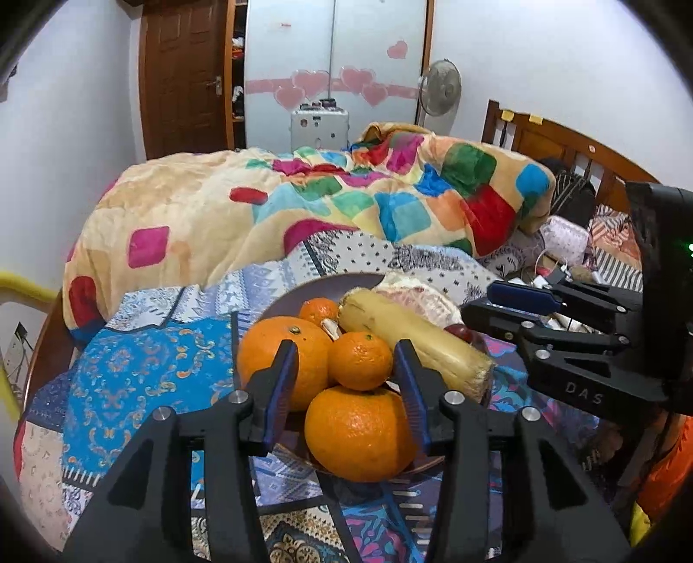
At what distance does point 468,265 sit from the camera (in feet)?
1.079

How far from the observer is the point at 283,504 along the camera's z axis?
118 mm

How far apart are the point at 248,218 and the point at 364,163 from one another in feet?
2.065

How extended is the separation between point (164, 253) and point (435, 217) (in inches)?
20.79

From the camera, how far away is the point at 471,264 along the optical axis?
330mm

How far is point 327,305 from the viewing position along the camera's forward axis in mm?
207

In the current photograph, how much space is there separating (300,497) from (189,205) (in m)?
0.535

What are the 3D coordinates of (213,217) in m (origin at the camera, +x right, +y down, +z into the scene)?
(-0.245, -0.114, 0.434)

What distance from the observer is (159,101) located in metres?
1.537

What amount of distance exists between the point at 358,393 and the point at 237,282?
0.962 feet

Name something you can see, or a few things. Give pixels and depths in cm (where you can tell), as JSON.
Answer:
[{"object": "big orange", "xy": [360, 433], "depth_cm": 10.9}, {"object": "wooden headboard", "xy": [563, 143]}, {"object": "patterned bedspread", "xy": [143, 373], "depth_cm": 17.7}, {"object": "small orange", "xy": [361, 360], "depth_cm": 12.7}, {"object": "multicoloured blanket", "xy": [347, 204], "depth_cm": 52.8}, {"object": "standing fan", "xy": [440, 87], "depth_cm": 130.6}]

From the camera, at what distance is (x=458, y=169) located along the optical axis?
62.6cm

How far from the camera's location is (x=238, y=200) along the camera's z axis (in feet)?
1.585

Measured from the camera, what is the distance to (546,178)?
18.72 inches

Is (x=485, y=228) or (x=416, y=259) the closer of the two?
(x=416, y=259)

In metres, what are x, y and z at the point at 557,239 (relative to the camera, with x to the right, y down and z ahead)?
(0.724, -0.137, 0.702)

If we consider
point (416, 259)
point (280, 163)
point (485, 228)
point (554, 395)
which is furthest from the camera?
point (280, 163)

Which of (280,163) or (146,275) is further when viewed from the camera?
(280,163)
